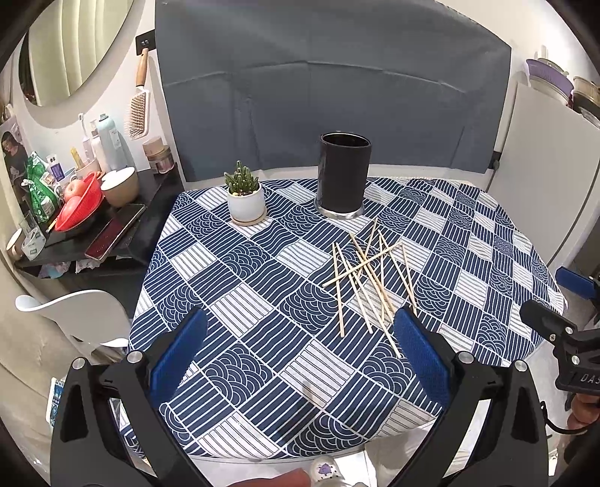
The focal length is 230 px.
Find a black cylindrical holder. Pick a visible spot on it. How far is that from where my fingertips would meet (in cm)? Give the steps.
Where the fingertips would meet: at (298, 304), depth ≈ 13.1 cm
Black cylindrical holder: at (344, 159), depth ≈ 40.7 cm
Ahead = object depth − fingertip depth = 40.7 − 13.1 = 27.6 cm
Right of the fingertips ≈ 8.6 cm
Down from the fingertips ≈ -19.3 cm
Distance = √(ahead² + right² + down²) = √(27.6² + 8.6² + (-19.3)²) = 34.8 cm
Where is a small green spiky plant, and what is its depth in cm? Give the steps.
Position in the image: (240, 183)
Edges: (229, 192), (250, 172)
Size in pixels = √((250 − 229)² + (192 − 172)²) = 29 px
Physical size ≈ 5.7 cm
Distance from the camera = focal length × physical size ÷ size in pixels = 230 × 5.7 ÷ 29 = 45.2 cm
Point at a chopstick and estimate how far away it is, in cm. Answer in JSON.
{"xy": [342, 257], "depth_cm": 40.8}
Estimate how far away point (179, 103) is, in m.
0.468
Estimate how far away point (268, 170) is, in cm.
65.7
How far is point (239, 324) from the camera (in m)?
0.319
